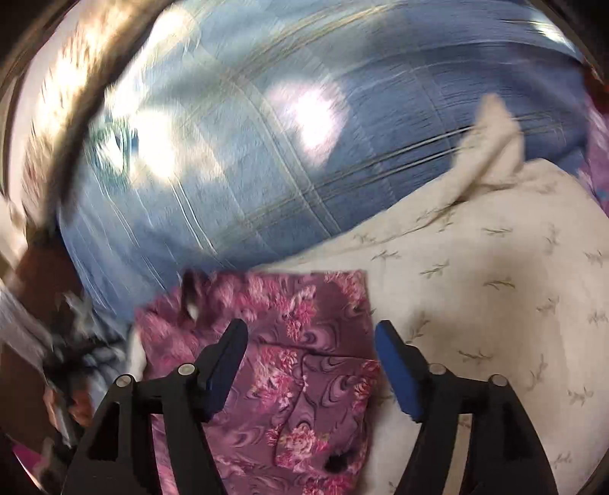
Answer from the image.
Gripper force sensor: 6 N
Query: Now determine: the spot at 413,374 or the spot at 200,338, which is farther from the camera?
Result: The spot at 200,338 lies farther out.
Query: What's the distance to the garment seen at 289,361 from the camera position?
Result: About 7.1 inches from the camera.
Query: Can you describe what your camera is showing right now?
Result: My two black gripper fingers are in front of a folded purple floral cloth and a cream fabric with small sprig prints, with a large shiny blue denim-like item behind them.
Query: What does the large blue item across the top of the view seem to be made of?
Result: Denim-like fabric, possibly under clear plastic.
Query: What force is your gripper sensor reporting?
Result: The gripper force sensor reads 6 N.
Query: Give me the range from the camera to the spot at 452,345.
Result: Approximately 5.3 inches.
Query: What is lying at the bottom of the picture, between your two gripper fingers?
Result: It is a folded piece of purple fabric with a pink floral and swirl pattern.
